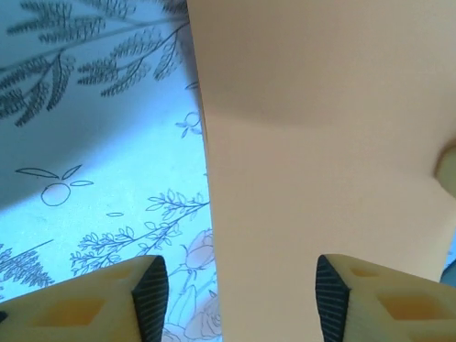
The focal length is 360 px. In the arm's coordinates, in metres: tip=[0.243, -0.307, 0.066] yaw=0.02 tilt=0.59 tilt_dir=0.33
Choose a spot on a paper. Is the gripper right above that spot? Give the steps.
Paper: pixel (332, 103)
Where the gripper would land: (166, 198)
Error right in the image ≈ 0.049 m
Error up in the image ≈ 0.037 m
Image right, in the arm's axes = (cos(yaw), sin(yaw)) = (cos(0.02), sin(0.02)) = (1.000, 0.020)
Image up, in the arm's axes = (-sin(yaw), cos(yaw)) = (-0.020, 1.000)
Move = error right * image right + error up * image up = 0.049 * (1.000, 0.020) + 0.037 * (-0.020, 1.000) = (0.048, 0.038) m
Target = tip + move = (0.243, -0.307) + (0.048, 0.038) = (0.291, -0.269) m
Distance to move = sqrt(0.048^2 + 0.038^2) = 0.061 m
Lined up (within 0.02 m)? 0.061 >= 0.02, so no
